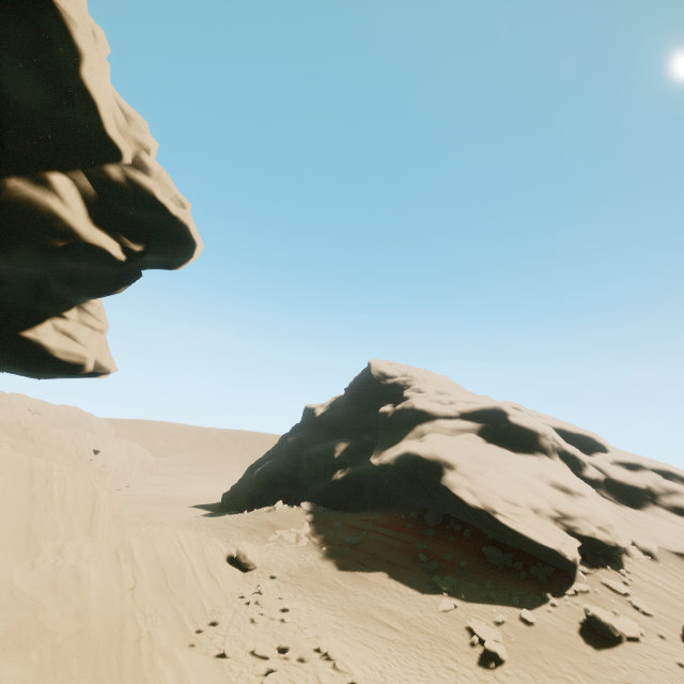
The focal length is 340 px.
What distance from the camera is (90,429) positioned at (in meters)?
63.8

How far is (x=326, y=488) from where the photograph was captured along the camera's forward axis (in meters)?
33.2

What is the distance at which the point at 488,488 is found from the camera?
874 inches

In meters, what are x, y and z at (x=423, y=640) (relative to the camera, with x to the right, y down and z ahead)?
(3.41, 12.47, 14.28)

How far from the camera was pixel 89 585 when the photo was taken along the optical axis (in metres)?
9.84

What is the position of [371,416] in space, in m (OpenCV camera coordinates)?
(3.52, 8.90, 40.97)

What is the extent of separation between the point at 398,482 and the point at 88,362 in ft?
79.7

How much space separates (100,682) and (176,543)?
12.2 metres

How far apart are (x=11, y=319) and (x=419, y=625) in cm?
1874

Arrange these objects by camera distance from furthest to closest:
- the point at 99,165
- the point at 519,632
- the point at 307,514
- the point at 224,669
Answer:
the point at 307,514 → the point at 519,632 → the point at 224,669 → the point at 99,165

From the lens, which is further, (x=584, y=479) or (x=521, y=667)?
(x=584, y=479)

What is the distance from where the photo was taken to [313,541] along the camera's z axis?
24.8 m

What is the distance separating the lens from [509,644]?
46.1 feet

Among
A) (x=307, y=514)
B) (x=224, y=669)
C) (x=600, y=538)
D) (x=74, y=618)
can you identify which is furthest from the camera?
(x=307, y=514)

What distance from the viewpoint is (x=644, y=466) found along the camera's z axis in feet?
103

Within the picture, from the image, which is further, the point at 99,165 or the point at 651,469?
the point at 651,469

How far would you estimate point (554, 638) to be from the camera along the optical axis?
14.4 meters

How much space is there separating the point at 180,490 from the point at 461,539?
52.1m

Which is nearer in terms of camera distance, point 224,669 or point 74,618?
point 74,618

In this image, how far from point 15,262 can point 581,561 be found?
2753cm

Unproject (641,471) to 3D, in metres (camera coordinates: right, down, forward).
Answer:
(27.09, 11.73, 30.91)

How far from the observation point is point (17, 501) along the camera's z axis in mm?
11367

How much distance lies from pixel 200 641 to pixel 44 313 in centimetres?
1294
